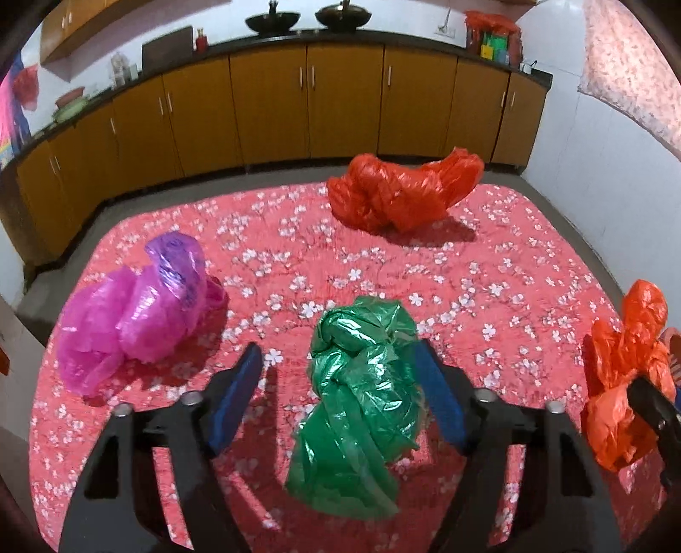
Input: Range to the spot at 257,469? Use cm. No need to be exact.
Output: 9 centimetres.
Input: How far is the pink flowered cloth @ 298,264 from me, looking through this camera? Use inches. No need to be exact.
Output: 7 inches.
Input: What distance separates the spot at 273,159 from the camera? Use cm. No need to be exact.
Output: 131 centimetres.
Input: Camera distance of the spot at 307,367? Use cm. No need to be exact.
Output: 13 centimetres.
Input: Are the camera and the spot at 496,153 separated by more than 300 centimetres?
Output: No.
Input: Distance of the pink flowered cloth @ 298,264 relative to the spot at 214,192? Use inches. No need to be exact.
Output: 52 inches.
